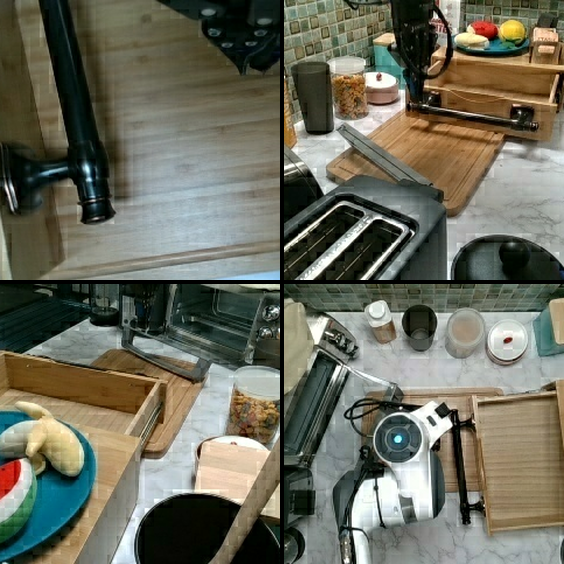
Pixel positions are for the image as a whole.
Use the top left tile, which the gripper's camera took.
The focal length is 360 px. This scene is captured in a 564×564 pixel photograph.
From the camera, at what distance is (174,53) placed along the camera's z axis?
1.044 feet

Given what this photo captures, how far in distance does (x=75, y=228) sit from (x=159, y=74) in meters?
0.152

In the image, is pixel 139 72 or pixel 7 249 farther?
pixel 139 72

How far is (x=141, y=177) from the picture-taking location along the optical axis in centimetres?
31.3

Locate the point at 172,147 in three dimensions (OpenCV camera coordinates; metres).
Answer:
(0.028, 0.007, 0.311)

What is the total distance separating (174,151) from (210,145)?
3.2 cm

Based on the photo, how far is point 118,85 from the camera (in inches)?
12.73

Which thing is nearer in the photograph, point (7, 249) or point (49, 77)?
point (7, 249)

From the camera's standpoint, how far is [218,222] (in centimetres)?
30.0

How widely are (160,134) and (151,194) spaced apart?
0.171ft

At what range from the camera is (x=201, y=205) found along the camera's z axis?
0.996ft

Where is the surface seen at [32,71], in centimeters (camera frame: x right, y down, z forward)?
(-9.5, -6.1, 33.2)

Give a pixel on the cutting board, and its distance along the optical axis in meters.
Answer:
(202, 158), 0.307 meters

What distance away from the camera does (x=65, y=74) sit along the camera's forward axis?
266mm

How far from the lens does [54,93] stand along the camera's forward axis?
32.8 cm

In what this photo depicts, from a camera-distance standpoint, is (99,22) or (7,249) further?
(99,22)

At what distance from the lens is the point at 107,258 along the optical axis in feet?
1.028

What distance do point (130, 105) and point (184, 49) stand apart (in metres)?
0.070
